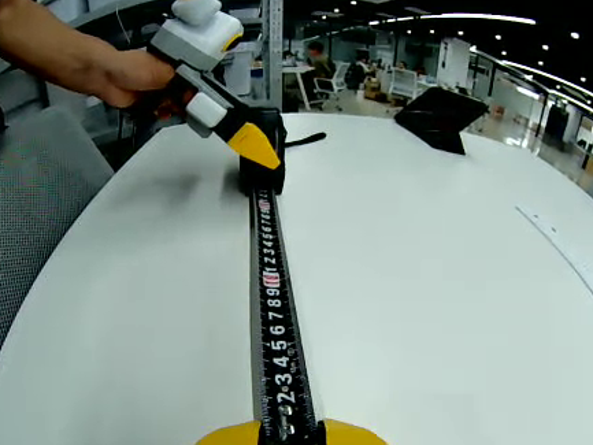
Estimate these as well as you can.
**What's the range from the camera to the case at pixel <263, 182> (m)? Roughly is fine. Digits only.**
0.29

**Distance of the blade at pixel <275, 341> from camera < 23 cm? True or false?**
True.

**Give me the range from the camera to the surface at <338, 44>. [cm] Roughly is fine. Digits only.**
482

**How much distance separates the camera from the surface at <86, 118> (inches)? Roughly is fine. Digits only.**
43

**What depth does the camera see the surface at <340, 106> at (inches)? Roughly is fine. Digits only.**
164

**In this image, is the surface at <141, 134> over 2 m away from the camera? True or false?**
False.

